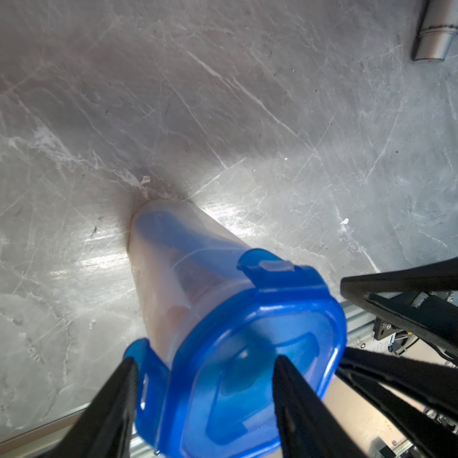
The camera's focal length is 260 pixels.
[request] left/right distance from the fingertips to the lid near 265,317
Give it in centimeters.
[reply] right 1.9 centimetres
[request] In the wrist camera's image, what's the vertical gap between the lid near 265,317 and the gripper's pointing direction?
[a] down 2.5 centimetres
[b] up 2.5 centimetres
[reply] [b]
